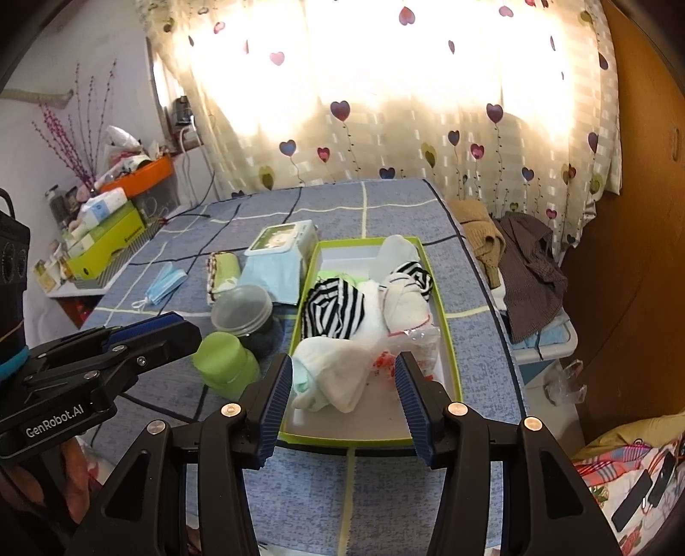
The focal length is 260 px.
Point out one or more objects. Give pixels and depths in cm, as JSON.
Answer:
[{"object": "green tray", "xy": [451, 365], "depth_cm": 21.8}]

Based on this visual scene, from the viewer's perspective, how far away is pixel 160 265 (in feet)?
1.599

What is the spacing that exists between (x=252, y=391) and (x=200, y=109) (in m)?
0.789

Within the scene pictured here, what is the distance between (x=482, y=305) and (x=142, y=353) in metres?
0.329

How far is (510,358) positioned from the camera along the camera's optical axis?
232mm

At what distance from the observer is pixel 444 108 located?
53.5cm

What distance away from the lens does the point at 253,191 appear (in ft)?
2.439

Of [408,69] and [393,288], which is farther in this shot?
[408,69]

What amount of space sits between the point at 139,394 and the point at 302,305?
10.06 inches

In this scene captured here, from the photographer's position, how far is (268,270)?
0.313 meters

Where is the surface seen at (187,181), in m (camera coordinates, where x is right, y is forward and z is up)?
(-0.571, 0.797, 0.406)

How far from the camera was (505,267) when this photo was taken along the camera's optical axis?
0.626 metres

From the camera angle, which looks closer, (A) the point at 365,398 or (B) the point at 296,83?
(A) the point at 365,398

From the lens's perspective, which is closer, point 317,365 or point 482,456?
point 482,456

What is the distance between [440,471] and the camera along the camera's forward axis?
0.170 metres

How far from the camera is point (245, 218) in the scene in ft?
1.925

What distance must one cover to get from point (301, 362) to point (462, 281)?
9.34 inches

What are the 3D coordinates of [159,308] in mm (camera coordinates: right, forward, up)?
(-316, 377, -30)
